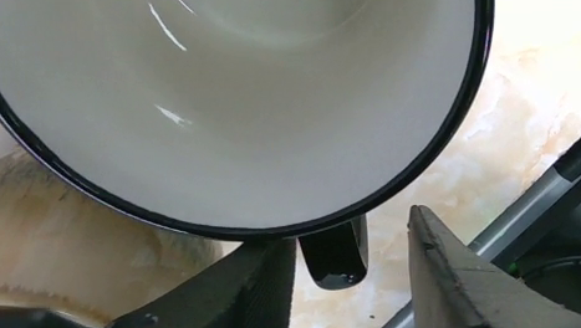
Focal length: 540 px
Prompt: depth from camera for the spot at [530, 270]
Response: Around 9.4 inches.

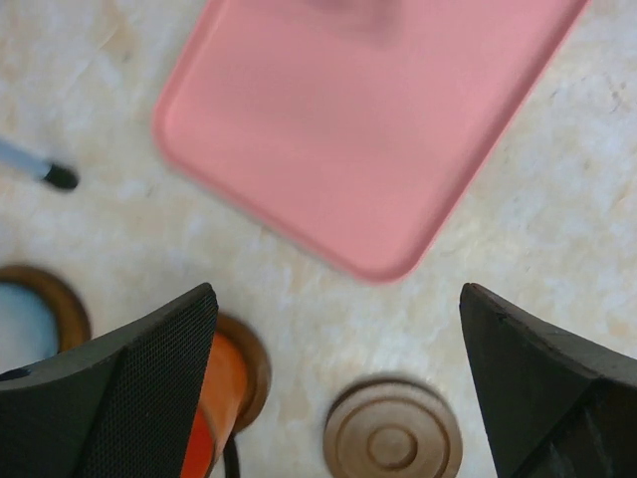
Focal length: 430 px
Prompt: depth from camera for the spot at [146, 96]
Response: Around 12.8 inches.

